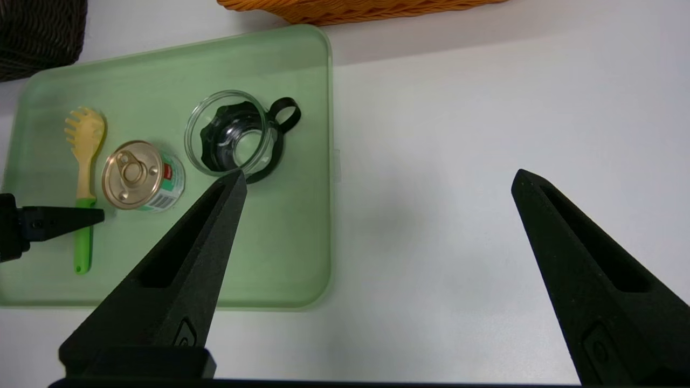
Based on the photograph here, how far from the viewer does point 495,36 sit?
1.010ft

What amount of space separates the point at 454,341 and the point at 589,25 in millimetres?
284

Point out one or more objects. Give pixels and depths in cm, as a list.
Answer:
- dark brown basket [37, 32]: 36.3 cm

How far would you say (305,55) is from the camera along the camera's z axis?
34.4cm

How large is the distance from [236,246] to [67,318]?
19.9 cm

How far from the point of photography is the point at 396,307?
28.1 centimetres

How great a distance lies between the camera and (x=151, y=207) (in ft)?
1.061

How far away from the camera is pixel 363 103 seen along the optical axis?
323 millimetres

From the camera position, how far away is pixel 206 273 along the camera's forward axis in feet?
0.281

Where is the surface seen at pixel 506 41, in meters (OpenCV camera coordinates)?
(0.139, -0.136, 0.305)

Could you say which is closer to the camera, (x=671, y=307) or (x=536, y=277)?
(x=671, y=307)

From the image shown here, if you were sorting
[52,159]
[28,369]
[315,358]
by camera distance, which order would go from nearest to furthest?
1. [315,358]
2. [28,369]
3. [52,159]

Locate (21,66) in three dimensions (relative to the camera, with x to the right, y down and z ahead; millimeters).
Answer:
(-369, -147, 393)

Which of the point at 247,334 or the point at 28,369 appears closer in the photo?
the point at 247,334

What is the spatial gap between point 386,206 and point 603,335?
229mm

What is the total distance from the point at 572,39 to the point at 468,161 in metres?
0.137

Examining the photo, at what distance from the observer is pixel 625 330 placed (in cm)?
6.6

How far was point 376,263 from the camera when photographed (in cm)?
29.1
